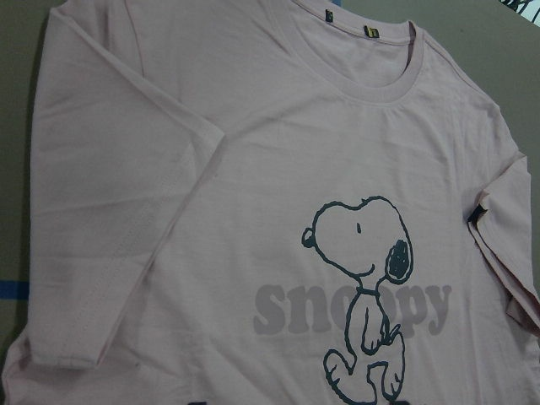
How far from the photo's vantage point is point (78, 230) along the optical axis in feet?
0.767

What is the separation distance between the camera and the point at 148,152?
262 mm

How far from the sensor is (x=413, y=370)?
34.1 centimetres

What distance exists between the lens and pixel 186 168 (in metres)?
0.273

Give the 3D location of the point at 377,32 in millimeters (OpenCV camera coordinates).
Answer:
(107, -172, 390)

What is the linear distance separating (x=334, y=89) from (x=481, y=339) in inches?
11.27

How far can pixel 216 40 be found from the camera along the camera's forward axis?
0.996 ft

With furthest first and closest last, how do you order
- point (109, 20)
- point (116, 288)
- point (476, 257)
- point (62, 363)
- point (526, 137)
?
point (526, 137), point (476, 257), point (109, 20), point (116, 288), point (62, 363)

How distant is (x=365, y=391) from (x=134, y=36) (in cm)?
32.0

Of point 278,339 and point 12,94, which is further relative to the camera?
point 278,339

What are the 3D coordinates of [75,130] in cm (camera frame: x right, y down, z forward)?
(-12.1, -4.6, 24.4)

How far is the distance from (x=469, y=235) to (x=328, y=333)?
20.4 cm

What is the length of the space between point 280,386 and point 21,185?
0.213 m

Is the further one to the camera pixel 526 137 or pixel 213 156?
pixel 526 137

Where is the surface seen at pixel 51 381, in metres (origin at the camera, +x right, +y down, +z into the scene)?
(-0.121, 0.098, 0.217)

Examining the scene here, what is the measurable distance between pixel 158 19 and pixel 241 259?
18.3 cm

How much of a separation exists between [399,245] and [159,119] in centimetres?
23.5

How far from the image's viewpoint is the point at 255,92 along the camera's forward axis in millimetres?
312

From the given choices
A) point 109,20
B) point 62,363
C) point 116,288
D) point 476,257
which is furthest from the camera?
point 476,257

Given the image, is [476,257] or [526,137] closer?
[476,257]

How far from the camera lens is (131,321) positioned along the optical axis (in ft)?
0.787

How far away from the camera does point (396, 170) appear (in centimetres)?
37.4

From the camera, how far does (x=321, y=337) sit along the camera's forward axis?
11.93 inches
